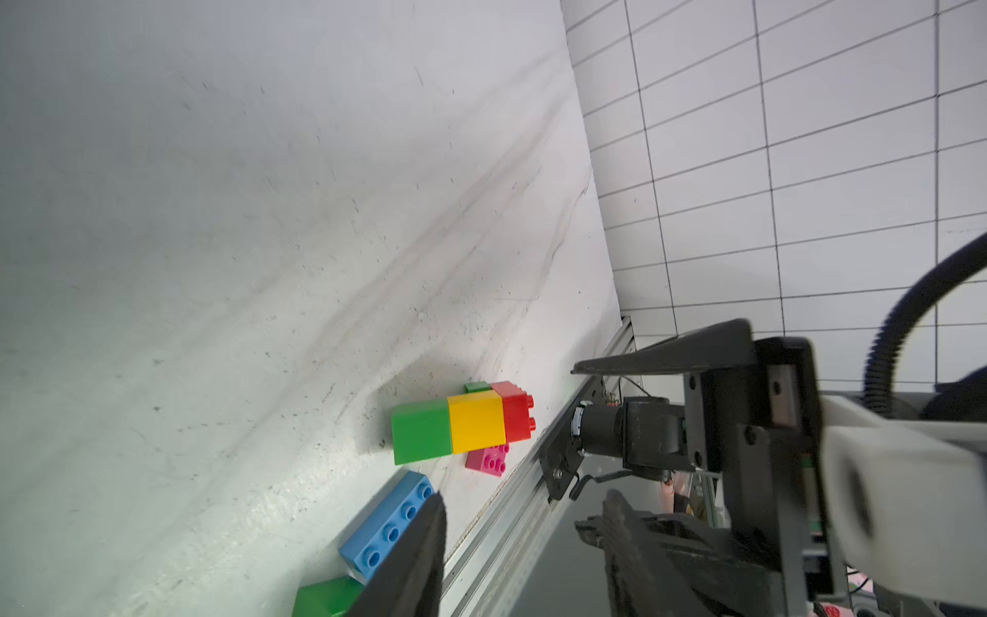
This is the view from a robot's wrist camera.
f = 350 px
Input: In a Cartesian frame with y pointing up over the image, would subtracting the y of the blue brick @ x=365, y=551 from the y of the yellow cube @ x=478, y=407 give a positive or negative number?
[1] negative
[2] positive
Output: [2] positive
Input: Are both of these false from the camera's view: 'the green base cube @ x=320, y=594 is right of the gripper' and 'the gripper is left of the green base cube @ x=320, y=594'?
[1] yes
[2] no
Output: [1] yes
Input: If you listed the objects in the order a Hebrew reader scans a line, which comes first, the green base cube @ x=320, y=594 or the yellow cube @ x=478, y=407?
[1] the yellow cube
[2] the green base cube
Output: [1] the yellow cube
